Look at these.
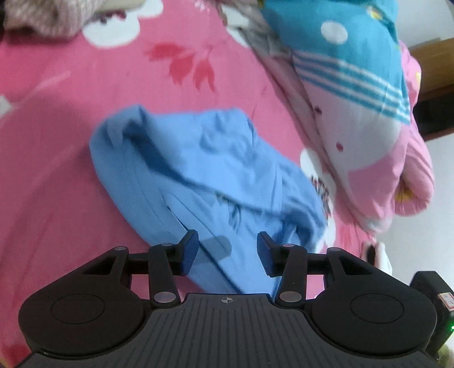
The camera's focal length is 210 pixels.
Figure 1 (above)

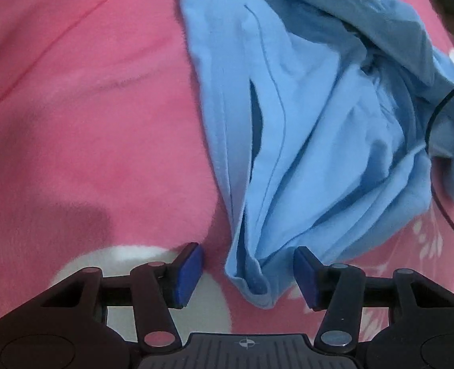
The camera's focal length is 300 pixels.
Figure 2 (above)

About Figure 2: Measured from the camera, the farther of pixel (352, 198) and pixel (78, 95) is pixel (352, 198).
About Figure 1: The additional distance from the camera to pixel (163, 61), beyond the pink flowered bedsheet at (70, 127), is 8.1 cm.
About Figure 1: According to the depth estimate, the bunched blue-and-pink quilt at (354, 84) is 29.7 cm from the camera.
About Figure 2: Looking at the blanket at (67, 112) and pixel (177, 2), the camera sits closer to the blanket at (67, 112).
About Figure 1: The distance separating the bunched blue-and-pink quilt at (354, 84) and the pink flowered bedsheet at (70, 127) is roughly 41.1 cm.
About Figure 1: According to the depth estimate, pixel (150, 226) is 17.0 cm from the camera.
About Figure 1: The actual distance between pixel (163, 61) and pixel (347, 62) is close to 30.0 cm.
